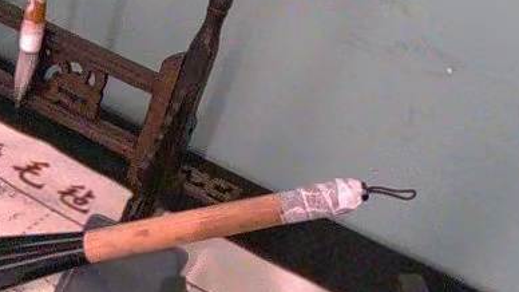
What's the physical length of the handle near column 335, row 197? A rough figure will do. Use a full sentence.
In real life, the handle near column 335, row 197 is about 4 in long.
